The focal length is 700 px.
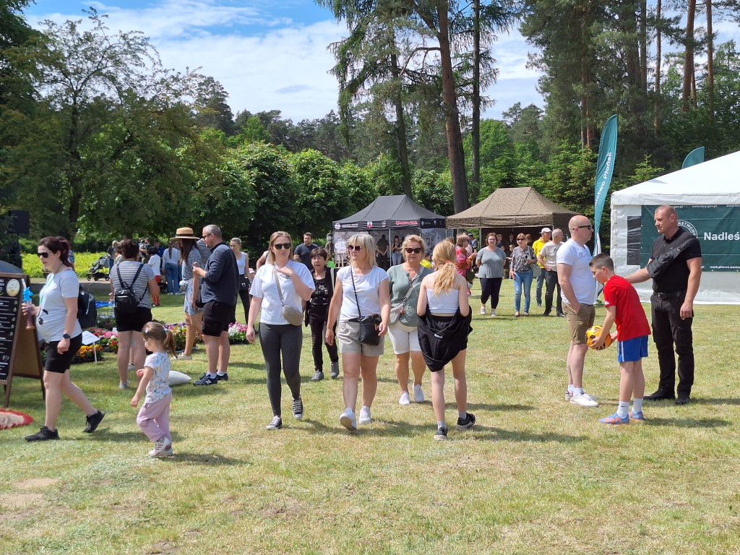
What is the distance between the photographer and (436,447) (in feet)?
18.2

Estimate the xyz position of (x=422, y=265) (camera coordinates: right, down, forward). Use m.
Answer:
(0.51, -0.12, 6.85)

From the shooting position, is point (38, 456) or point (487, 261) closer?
point (38, 456)

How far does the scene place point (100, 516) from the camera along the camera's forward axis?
4.22 meters

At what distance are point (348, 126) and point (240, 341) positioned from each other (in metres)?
22.1

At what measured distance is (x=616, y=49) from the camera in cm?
3033

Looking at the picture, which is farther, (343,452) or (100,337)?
(100,337)

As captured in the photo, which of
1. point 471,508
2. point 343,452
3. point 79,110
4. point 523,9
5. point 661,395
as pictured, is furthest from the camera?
point 523,9

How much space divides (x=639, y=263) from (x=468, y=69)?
18668mm

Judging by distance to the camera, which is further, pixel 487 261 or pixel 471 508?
pixel 487 261

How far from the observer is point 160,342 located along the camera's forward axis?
18.1 feet

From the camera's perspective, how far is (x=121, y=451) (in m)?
5.61

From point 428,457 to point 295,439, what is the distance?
4.02 feet

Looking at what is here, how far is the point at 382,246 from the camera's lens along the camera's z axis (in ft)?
88.9

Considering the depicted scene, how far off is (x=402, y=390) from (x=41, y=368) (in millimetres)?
3816

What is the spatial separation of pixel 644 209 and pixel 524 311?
3287mm

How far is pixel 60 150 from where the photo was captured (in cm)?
2161

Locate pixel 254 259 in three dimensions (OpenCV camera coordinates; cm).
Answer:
(-563, -90, 3422)

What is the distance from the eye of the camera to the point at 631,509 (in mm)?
4160

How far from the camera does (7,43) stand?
2372 centimetres

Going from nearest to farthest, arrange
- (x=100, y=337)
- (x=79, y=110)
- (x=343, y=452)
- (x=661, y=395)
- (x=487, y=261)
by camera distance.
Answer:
1. (x=343, y=452)
2. (x=661, y=395)
3. (x=100, y=337)
4. (x=487, y=261)
5. (x=79, y=110)

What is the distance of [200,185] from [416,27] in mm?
11032

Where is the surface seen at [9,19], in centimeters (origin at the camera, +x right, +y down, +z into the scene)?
(-1206, -861, 2341)
